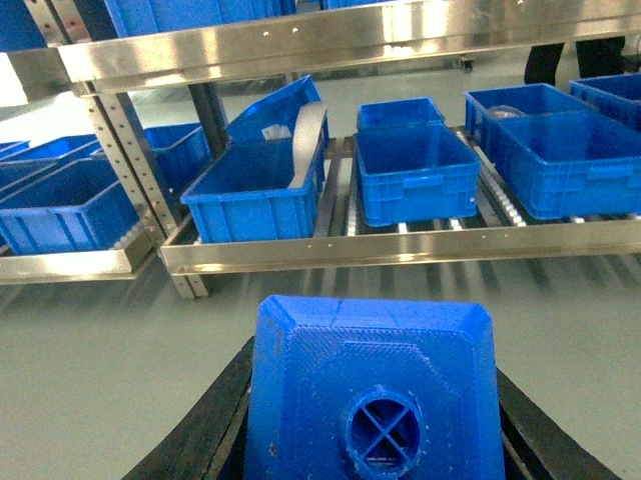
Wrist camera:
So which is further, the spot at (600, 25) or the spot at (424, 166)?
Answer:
the spot at (424, 166)
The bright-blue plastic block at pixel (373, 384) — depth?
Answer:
6.7 centimeters
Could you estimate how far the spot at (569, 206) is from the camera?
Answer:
107.1 centimeters
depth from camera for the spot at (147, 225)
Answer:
127.9 centimeters
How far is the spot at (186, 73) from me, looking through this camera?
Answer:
84.9 centimeters
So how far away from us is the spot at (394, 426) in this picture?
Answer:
6.6 centimeters
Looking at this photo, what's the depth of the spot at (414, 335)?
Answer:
6.7 centimeters
